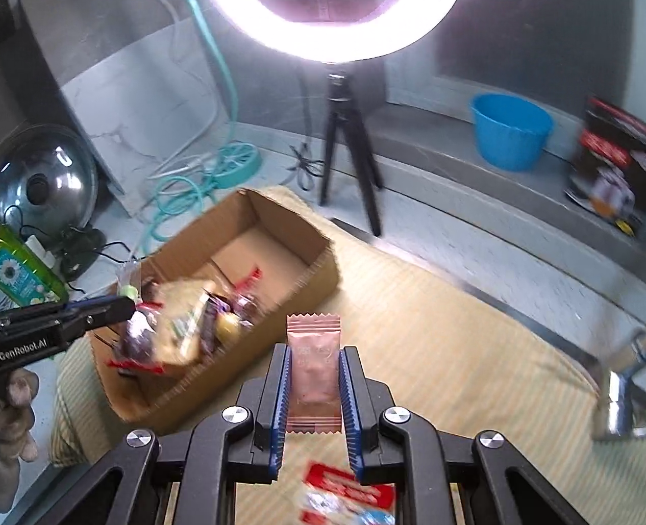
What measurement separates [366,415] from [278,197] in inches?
16.19

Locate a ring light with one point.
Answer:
(351,3)

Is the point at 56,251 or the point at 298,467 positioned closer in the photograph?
the point at 298,467

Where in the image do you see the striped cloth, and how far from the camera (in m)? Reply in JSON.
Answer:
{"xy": [463, 360], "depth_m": 0.257}

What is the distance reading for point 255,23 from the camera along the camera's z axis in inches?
10.20

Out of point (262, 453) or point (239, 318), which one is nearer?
point (262, 453)

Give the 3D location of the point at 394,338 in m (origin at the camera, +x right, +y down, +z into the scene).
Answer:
(0.068, 0.071, 0.286)

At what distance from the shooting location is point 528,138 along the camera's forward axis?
281 mm

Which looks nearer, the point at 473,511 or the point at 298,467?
the point at 473,511

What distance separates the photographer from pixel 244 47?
1.504 feet

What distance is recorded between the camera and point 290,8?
0.801 ft

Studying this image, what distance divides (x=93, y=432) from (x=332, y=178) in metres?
0.517

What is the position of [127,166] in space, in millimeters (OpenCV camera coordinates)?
(-394, -200, 529)

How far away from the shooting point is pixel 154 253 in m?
0.334

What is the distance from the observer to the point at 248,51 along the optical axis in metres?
0.463

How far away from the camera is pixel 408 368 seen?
0.263 meters

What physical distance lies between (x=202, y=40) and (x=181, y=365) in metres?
0.626

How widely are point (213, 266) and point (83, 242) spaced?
417mm

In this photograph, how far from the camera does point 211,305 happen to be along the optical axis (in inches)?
11.05
